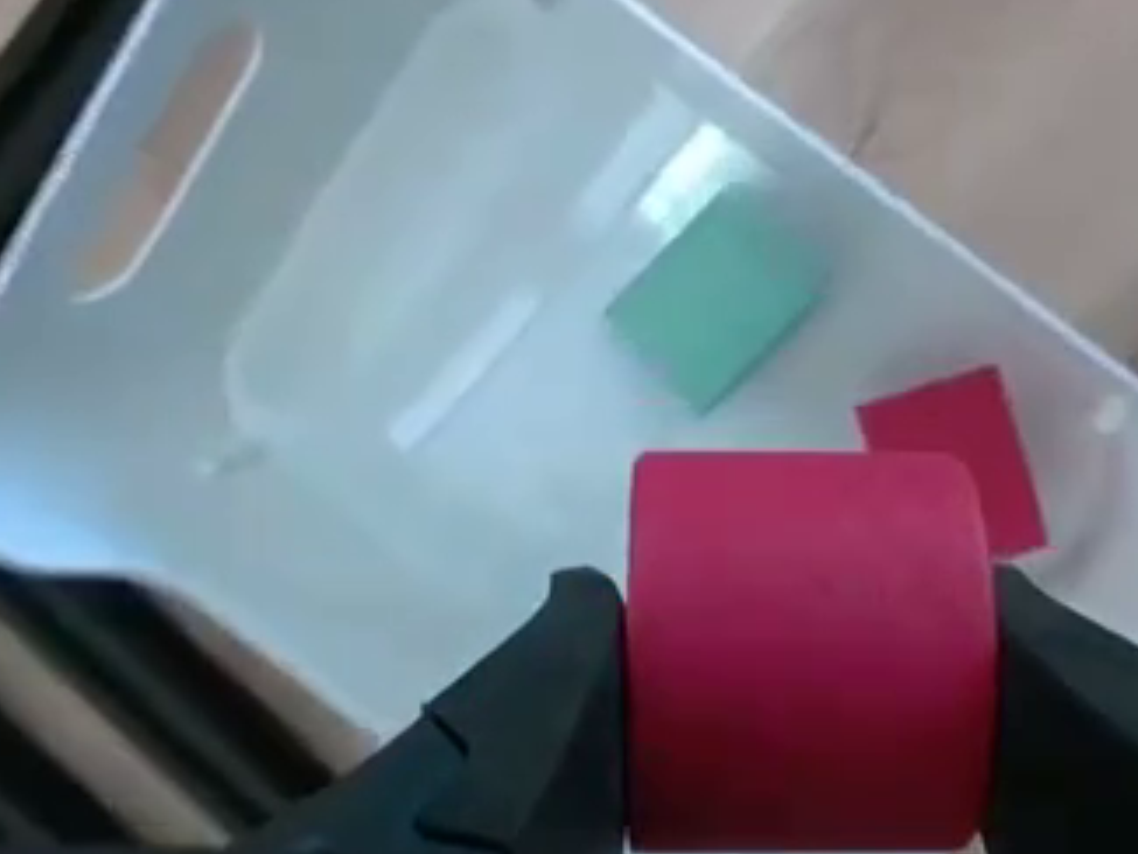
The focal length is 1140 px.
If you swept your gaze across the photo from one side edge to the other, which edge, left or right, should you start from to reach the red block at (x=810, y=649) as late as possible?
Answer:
Left.
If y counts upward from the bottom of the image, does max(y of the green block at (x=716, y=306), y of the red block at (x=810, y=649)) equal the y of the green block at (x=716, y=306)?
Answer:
Yes.
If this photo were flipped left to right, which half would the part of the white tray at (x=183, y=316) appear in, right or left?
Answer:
Right.
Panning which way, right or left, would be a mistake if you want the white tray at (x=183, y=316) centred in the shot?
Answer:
Right.
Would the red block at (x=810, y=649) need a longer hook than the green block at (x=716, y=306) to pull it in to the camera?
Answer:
No.
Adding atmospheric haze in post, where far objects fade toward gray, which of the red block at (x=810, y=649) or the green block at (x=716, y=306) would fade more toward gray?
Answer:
The green block.
